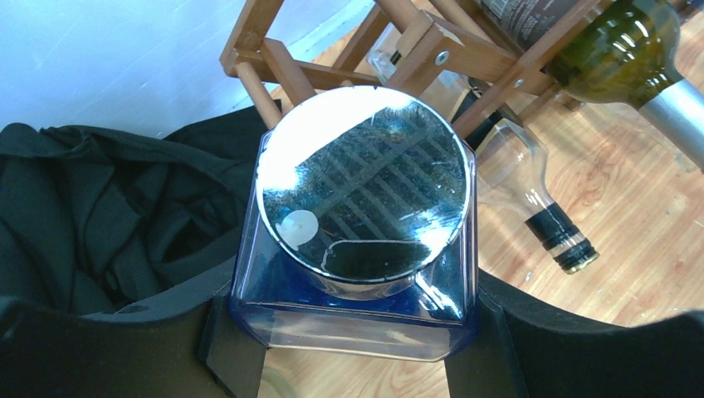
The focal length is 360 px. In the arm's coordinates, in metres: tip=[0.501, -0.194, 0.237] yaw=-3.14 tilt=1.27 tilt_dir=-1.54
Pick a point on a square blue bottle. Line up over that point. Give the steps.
Square blue bottle: at (355, 277)
Where the gripper would land: (356, 247)
Offset right in the picture ≈ 0.008 m
Offset up in the picture ≈ -0.026 m
Picture right, in the arm's axes = (cos(yaw), sin(yaw)) = (cos(-3.14), sin(-3.14)) = (-1.000, -0.002)
Picture up, in the arm's axes = (-sin(yaw), cos(yaw)) = (0.002, -1.000)
Move = offset right × picture right + offset up × picture up = 0.008 × (-1.000, -0.002) + (-0.026) × (0.002, -1.000) = (-0.008, 0.026) m
Goal = tip + move = (0.501, -0.194) + (-0.008, 0.026) = (0.493, -0.168) m
Length of the move = √((-0.008)² + 0.026²) = 0.027 m
Lined up already (within 0.02 m)? 0.027 ≥ 0.02, so no
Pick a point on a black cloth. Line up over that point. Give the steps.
Black cloth: at (123, 202)
Where the gripper would land: (356, 247)
Offset right in the picture ≈ -0.205 m
Offset up in the picture ≈ 0.068 m
Picture right, in the arm's axes = (cos(yaw), sin(yaw)) = (cos(-3.14), sin(-3.14)) = (-1.000, -0.002)
Picture up, in the arm's axes = (-sin(yaw), cos(yaw)) = (0.002, -1.000)
Move = offset right × picture right + offset up × picture up = -0.205 × (-1.000, -0.002) + 0.068 × (0.002, -1.000) = (0.205, -0.068) m
Goal = tip + move = (0.501, -0.194) + (0.205, -0.068) = (0.706, -0.262) m
Length of the move = √(0.205² + (-0.068)²) = 0.216 m
Lined up already (within 0.02 m)? 0.216 ≥ 0.02, so no
